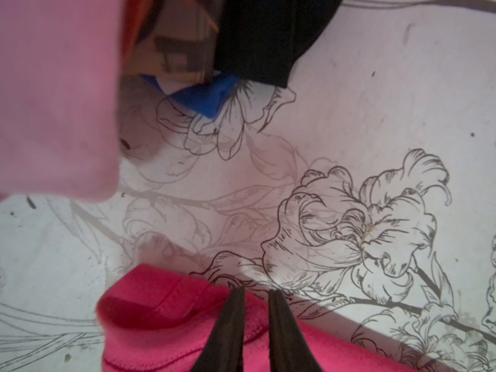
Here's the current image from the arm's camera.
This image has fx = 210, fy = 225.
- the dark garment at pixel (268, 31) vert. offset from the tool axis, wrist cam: 98 millimetres up
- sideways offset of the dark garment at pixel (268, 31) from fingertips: 3 millimetres to the right
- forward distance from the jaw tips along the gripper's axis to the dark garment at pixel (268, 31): 19 millimetres
